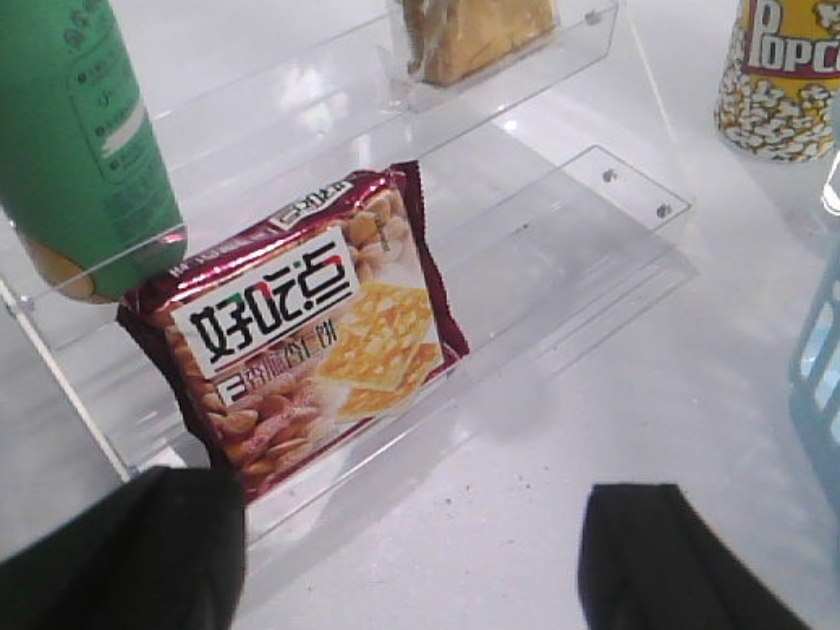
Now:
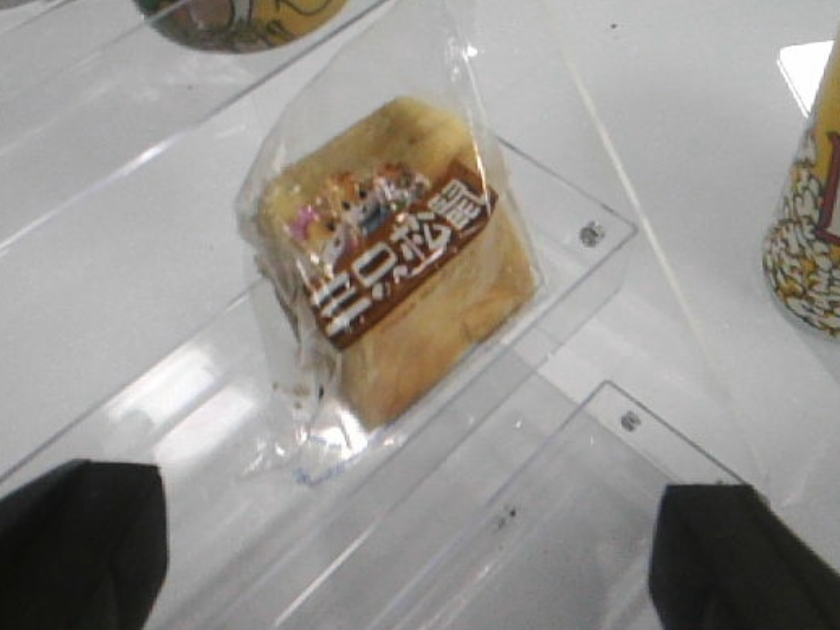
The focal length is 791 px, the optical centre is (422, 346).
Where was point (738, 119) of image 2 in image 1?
[711, 35]
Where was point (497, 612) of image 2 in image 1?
[511, 275]
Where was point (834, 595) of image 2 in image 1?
on the gripper
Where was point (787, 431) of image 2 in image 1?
[715, 201]
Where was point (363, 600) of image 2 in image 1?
hidden
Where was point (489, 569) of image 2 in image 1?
[508, 254]
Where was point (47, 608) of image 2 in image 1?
on the gripper
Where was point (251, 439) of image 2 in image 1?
hidden
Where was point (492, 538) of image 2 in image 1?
[512, 240]
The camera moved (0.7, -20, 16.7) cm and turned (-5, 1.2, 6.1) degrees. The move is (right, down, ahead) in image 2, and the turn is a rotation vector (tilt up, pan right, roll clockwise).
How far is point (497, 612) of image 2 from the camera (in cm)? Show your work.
Match in image 1: (511, 275)
Lens distortion: small
Corrected for the turn = (511, 275) rotated by (5, -1.2, -6.1) degrees = (483, 197)
Shift in y = 197 - 612 = -415 px
Pixels from centre = 197 - 346 = -149 px
Depth = (focal length × move down - pixels from centre × move ahead) / shift = (791 × (-20) - (-149) × 16.7) / (-415) = (-15820 - (-2488.3)) / (-415) = -13331.7 / (-415) = 32.1 cm
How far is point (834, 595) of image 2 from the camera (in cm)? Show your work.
Match in image 1: it moves with the camera, so can't triangulate
Estimated depth ≈ 8.4 cm
